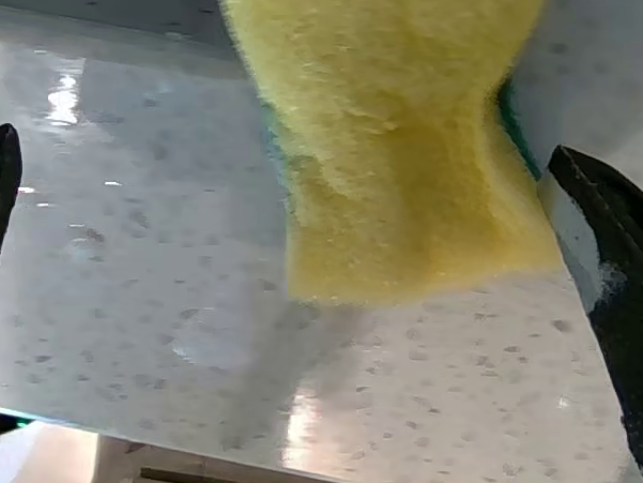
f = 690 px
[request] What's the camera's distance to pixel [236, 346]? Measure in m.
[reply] 0.181m.
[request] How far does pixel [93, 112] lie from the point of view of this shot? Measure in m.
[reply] 0.154m.
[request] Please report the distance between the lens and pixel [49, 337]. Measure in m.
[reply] 0.179m.
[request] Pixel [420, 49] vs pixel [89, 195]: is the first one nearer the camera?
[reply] Yes.
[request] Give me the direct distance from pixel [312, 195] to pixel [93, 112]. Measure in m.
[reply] 0.055m.
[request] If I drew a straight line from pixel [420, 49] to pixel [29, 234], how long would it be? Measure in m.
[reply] 0.104m.
